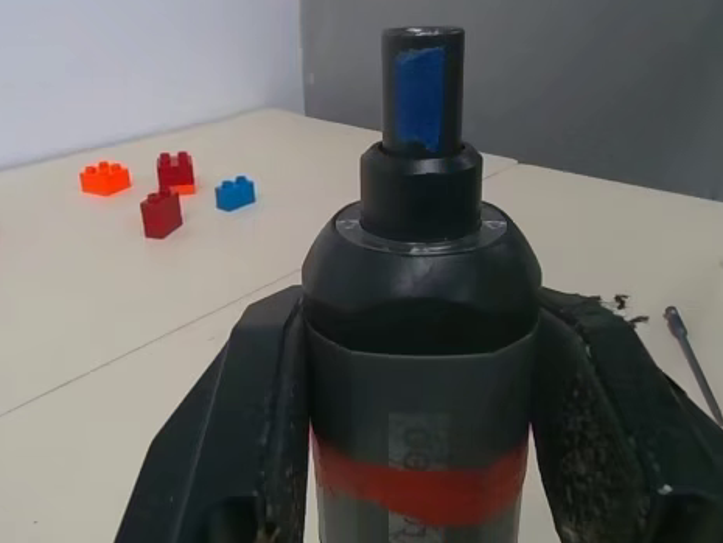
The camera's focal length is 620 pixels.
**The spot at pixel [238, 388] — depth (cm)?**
about 7.0 centimeters

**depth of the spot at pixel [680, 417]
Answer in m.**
about 0.065 meters

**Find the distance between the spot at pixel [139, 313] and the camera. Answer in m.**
about 0.368 meters

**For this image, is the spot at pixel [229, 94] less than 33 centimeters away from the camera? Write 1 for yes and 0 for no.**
0

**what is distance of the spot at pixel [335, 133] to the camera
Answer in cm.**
about 74.6 centimeters

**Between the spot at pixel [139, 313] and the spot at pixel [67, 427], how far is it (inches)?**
about 4.0 inches

